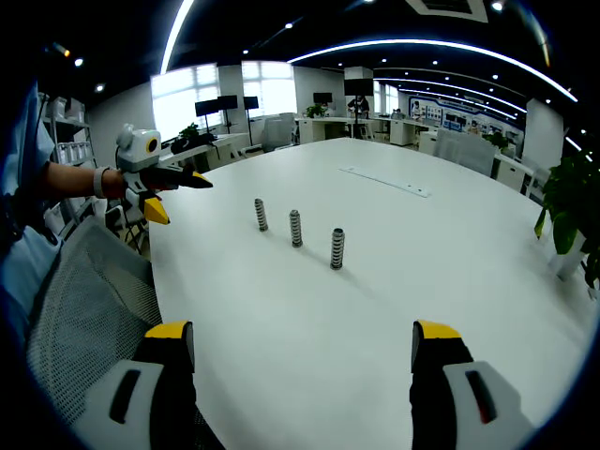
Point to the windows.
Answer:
(266, 92)

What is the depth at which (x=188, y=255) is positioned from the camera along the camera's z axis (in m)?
0.304

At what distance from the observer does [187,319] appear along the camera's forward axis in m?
0.200

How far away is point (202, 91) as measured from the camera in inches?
128.56

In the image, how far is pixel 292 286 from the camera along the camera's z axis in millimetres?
243

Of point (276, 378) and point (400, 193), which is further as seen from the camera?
point (400, 193)

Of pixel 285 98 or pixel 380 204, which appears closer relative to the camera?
pixel 380 204

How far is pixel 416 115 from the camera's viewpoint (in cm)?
552.2

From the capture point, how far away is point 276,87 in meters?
4.295

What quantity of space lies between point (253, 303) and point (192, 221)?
285 millimetres

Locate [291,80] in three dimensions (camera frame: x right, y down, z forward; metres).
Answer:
(-0.364, -4.330, 4.418)

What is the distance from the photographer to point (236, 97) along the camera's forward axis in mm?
3712

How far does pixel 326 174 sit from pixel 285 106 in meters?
5.340

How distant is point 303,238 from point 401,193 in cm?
29.7

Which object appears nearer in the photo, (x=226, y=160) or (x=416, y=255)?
(x=416, y=255)

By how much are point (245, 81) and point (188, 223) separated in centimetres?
517.6

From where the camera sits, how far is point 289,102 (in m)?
4.716

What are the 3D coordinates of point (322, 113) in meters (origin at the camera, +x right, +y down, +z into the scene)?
(0.430, -2.767, 4.042)
